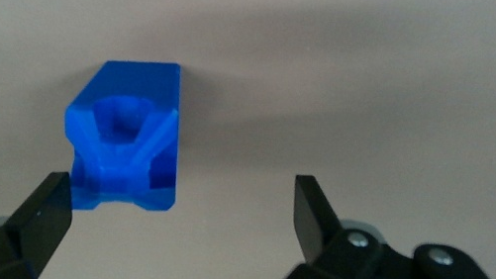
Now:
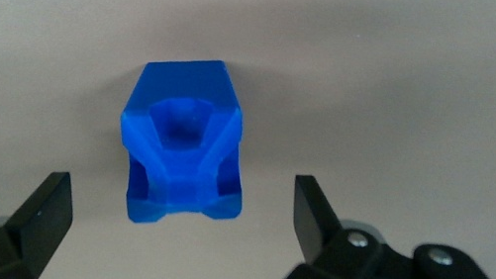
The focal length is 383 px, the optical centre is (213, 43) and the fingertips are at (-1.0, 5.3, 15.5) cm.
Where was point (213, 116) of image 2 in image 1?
[150, 114]
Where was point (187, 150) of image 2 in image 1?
[122, 144]
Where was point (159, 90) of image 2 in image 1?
[108, 87]
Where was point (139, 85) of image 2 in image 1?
[92, 81]
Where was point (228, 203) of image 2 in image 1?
[159, 196]
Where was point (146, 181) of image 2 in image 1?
[83, 171]
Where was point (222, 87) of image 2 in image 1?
[167, 88]
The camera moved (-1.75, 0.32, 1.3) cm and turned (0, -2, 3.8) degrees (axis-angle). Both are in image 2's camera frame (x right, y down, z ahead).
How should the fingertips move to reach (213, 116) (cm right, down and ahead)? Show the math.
Match in image 1: (150, 114)
Lens distortion: small
Without the rotation = (150, 114) rotated by (0, 2, -3.8) degrees = (168, 117)
Disparity in x = 168 − 213 = -45 px
Pixels from centre = 168 − 213 = -45 px
Depth = (focal length × move right − pixels from centre × move ahead) / disparity = (383 × (-1.75) − (-45) × 1.3) / (-45) = (-670.25 − (-58.5)) / (-45) = -611.75 / (-45) = 13.6 cm
Right of the camera = (x − centre x) × depth / focal length = (213 − 213) × 13.6 / 383 = 0.0 cm
Down from the camera = (y − centre y) × depth / focal length = (116 − 43) × 13.6 / 383 = 2.6 cm
Offset = (right, down, depth) − fingertips = (0.0, 2.6, 13.6) − (-1.0, 5.3, 15.5) = (1.0, -2.7, -1.9) cm
Would the fingertips close on that exact spot? no
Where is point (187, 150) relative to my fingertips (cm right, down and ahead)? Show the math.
Match in image 1: (122, 144)
Lens distortion: small
Without the rotation = (122, 144) rotated by (0, 2, -3.8) degrees = (143, 149)
Disparity in x = 143 − 187 = -44 px
Pixels from centre = 143 − 213 = -70 px
Depth = (focal length × move right − pixels from centre × move ahead) / disparity = (383 × (-1.75) − (-70) × 1.3) / (-44) = (-670.25 − (-91)) / (-44) = -579.25 / (-44) = 13.2 cm
Right of the camera = (x − centre x) × depth / focal length = (187 − 213) × 13.2 / 383 = -0.9 cm
Down from the camera = (y − centre y) × depth / focal length = (150 − 43) × 13.2 / 383 = 3.7 cm
Offset = (right, down, depth) − fingertips = (-0.9, 3.7, 13.2) − (-1.0, 5.3, 15.5) = (0.1, -1.6, -2.3) cm
Would the fingertips close on that exact spot? no
